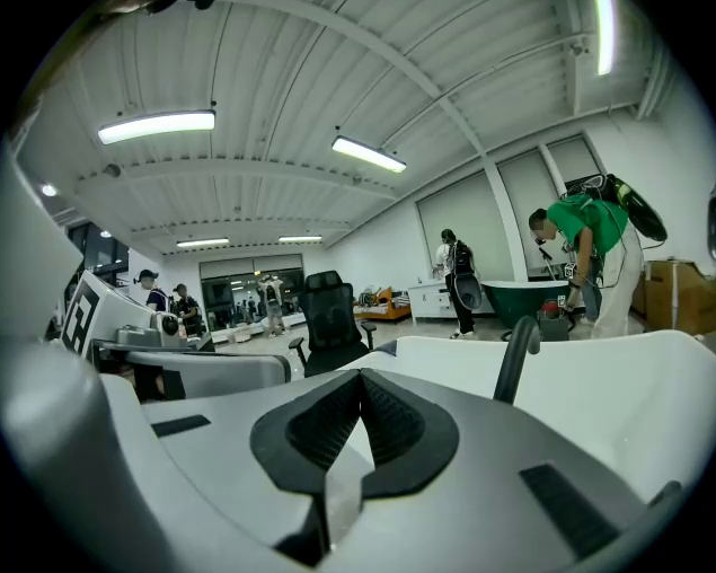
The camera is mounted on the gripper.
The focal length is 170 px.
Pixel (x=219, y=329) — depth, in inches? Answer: 173.9 in.
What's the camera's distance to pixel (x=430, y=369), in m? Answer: 0.821 m.
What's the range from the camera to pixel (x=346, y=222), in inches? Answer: 191.2 in.
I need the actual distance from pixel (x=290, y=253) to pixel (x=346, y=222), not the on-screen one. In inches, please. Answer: 84.5 in.
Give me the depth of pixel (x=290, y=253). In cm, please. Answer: 542.4 cm.
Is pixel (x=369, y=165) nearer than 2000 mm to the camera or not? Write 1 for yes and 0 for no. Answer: 0
